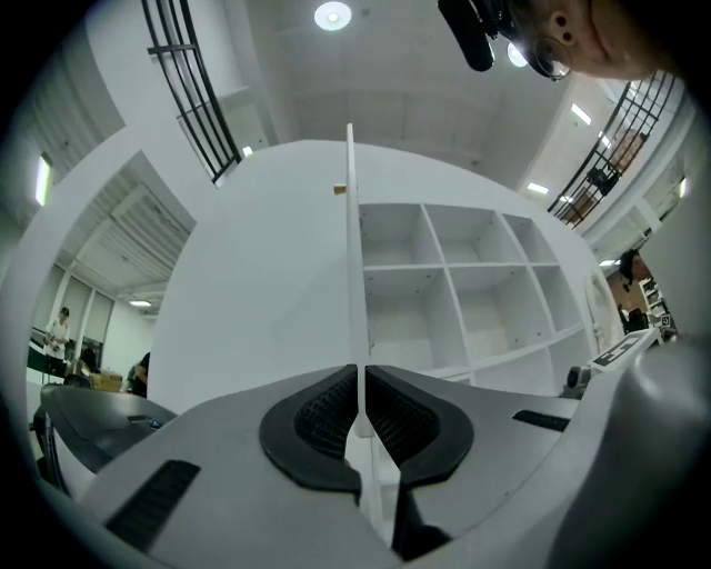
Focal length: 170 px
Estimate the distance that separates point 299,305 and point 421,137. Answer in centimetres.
479.2cm
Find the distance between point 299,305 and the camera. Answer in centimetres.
69.5cm
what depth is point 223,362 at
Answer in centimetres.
58.0cm
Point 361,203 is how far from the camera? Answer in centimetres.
63.7cm
